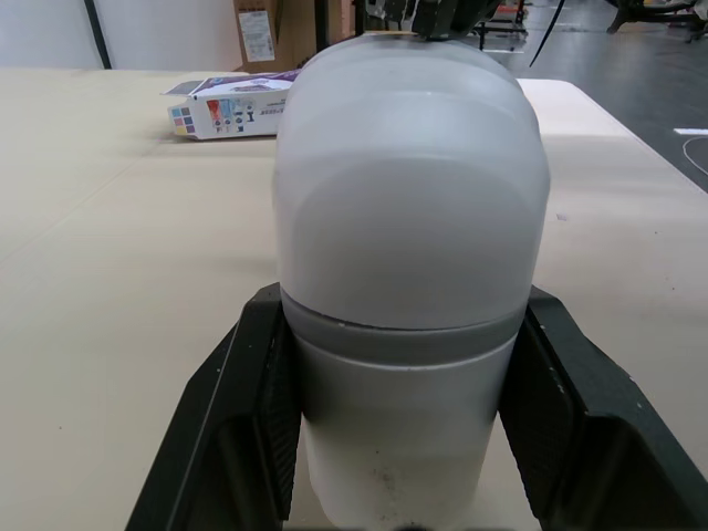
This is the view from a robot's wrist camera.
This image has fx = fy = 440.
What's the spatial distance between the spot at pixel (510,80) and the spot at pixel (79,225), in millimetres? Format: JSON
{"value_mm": 277}

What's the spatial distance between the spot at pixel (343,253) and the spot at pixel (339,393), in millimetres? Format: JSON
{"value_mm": 25}

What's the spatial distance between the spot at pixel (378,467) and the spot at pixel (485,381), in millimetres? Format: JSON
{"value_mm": 26}

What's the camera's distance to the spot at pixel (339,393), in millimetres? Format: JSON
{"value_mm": 71}

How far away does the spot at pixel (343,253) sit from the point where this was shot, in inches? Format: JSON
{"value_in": 2.3}

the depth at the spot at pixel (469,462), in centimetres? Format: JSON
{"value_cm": 8.4}

